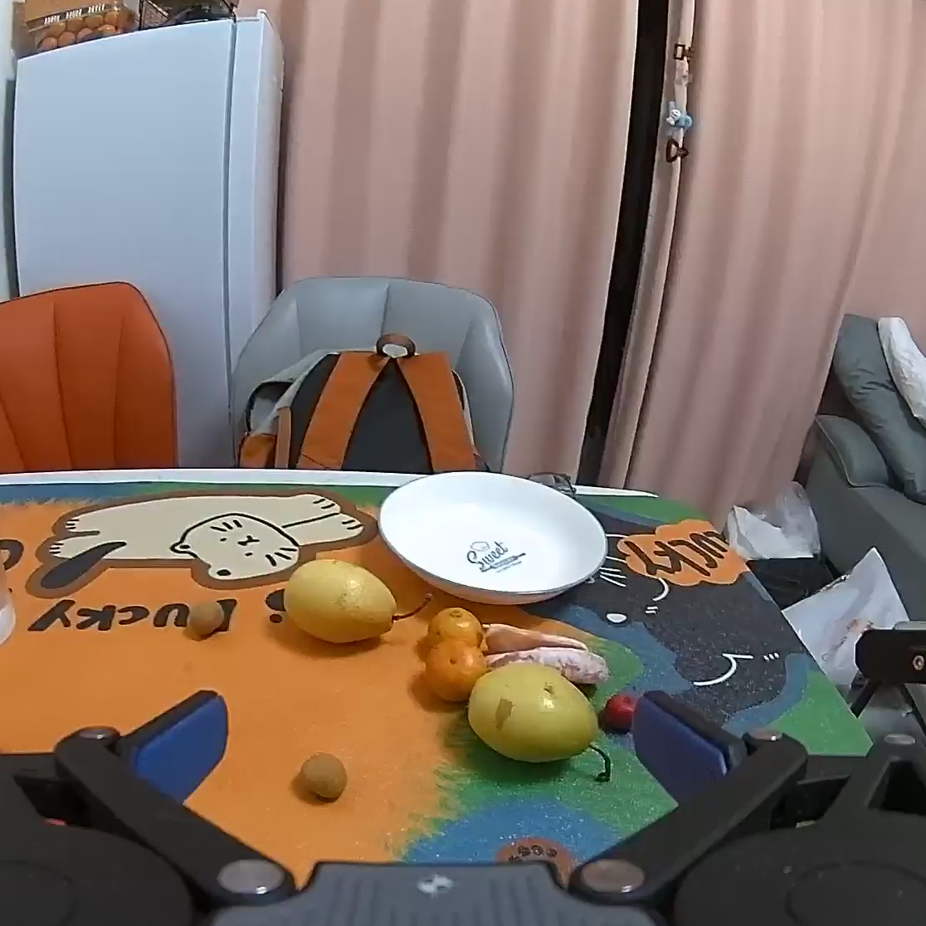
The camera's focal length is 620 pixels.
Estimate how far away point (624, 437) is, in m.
1.859
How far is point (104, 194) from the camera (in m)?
0.959
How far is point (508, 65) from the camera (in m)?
1.265
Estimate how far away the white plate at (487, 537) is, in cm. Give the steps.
Real span ~ 20.5 cm
Opposite edges: (379, 528), (605, 547)
Span in the image = sqrt((605 - 379)**2 + (547 - 528)**2) = 227 px
Depth = focal length * real span / span in the image = 620 * 20.5 / 227 = 56.0 cm
